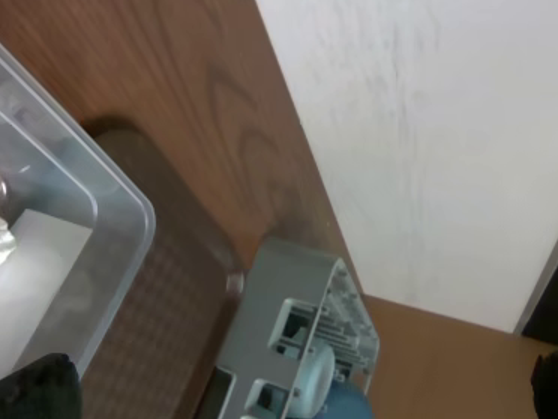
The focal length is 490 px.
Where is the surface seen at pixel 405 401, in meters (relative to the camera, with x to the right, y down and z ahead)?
(0.283, 0.428, 1.076)

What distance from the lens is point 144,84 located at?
14.83 inches

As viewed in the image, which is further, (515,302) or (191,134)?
(515,302)

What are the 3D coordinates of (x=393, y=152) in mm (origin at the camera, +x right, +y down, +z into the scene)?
(153, -76, 643)

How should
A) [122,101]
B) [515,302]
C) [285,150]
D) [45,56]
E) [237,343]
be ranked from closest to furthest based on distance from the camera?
[45,56] < [122,101] < [237,343] < [285,150] < [515,302]

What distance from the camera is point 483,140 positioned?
1.829 ft

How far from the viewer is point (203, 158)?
467mm

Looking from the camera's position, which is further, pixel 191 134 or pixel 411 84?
pixel 411 84

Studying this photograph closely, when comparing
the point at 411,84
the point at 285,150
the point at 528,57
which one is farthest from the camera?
the point at 285,150

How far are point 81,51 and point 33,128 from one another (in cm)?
12.8

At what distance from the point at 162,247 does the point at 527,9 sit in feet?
1.218

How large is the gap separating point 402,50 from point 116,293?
14.57 inches

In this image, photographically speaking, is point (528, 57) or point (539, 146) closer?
point (528, 57)

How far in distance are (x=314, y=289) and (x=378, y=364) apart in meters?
0.645

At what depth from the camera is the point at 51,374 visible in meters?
0.089

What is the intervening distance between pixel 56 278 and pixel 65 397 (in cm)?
18.3

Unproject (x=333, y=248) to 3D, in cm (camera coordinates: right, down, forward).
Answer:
(10.4, 7.3, 91.4)

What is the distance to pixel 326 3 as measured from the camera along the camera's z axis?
46.4cm

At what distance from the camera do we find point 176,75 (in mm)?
407

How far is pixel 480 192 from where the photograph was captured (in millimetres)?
654

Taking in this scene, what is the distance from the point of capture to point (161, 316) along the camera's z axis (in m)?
0.455

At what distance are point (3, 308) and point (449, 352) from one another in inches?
40.94

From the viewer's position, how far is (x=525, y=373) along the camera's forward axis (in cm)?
104.0
